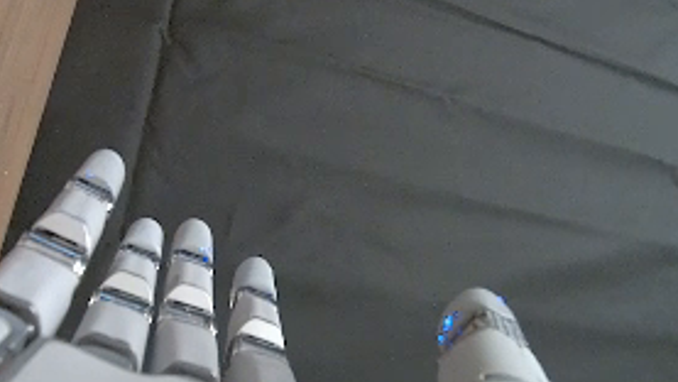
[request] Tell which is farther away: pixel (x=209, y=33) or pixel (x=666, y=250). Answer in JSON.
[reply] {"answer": "pixel (x=666, y=250)"}
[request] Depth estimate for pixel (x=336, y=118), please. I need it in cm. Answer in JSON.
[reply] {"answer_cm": 52.3}
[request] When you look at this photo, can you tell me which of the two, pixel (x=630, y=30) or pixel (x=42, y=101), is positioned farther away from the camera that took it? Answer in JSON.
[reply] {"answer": "pixel (x=630, y=30)"}
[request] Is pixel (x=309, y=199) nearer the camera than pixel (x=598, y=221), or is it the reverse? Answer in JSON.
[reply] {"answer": "pixel (x=309, y=199)"}
